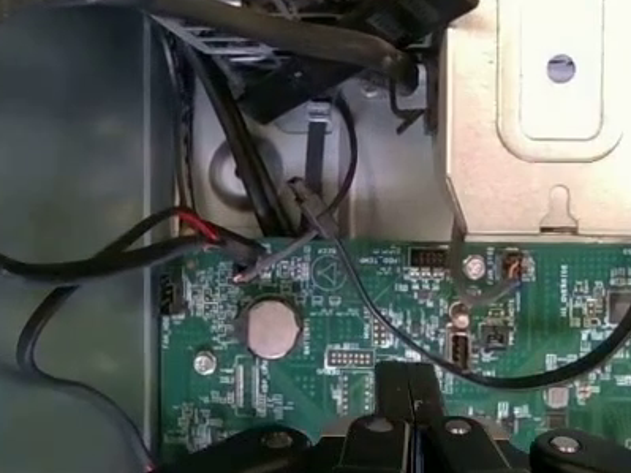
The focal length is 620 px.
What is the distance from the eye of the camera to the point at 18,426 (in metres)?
0.150

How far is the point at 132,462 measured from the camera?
21.5 cm

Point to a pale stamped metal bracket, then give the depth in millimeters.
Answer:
(557, 59), 128 millimeters

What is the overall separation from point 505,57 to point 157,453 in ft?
0.599

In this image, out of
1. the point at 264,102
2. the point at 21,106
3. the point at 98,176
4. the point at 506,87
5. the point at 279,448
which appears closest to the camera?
the point at 279,448

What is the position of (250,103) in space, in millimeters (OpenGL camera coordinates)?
(-23, 47, -219)

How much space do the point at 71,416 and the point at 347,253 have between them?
0.097 m

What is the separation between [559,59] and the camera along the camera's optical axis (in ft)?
0.421

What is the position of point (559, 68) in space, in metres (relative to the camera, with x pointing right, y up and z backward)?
(0.052, 0.036, -0.129)

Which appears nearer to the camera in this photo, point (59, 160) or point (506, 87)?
point (506, 87)

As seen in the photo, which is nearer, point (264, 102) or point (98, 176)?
point (98, 176)

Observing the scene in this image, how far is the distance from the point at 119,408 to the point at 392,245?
0.102 m

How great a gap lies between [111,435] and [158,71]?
12.2cm

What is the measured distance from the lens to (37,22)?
0.155m

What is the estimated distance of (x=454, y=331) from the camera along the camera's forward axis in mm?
215

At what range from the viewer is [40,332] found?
0.157 metres

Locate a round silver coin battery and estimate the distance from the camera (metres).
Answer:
(271, 326), 0.219 metres

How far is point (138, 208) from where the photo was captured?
0.213m

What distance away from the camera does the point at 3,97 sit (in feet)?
0.471
